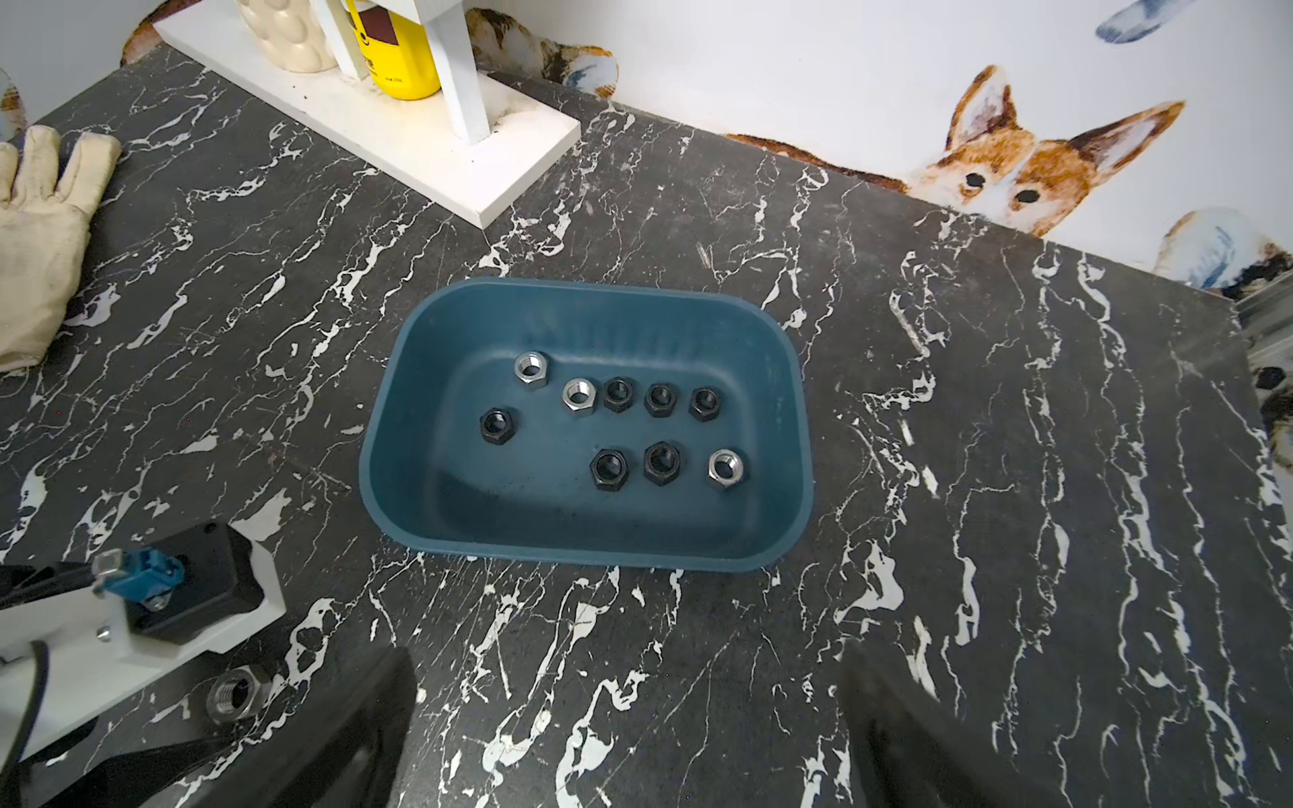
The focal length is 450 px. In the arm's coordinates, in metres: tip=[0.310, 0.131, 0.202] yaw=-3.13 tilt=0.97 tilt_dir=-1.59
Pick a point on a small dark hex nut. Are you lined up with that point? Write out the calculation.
Small dark hex nut: pixel (608, 464)
Where the gripper would land if lowered straight down: (617, 675)
Error right in the picture ≈ -0.009 m
Error up in the picture ≈ 0.118 m
Picture right, in the arm's axes = (cos(yaw), sin(yaw)) = (cos(-3.13), sin(-3.13)) = (-1.000, -0.012)
Picture up, in the arm's axes = (-sin(yaw), cos(yaw)) = (0.012, -1.000)
Move = error right × picture right + error up × picture up = -0.009 × (-1.000, -0.012) + 0.118 × (0.012, -1.000) = (0.010, -0.118) m
Goal = tip + move = (0.310, 0.131) + (0.010, -0.118) = (0.320, 0.013) m
Distance to move = √(0.010² + (-0.118)²) = 0.118 m
Lined up (within 0.02 m)? 0.118 ≥ 0.02, so no
